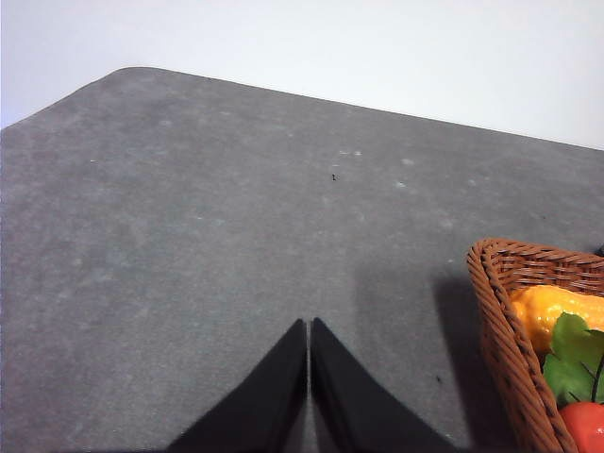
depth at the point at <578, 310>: 25 cm
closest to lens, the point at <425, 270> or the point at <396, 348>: the point at <396, 348>
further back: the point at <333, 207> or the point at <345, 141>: the point at <345, 141>
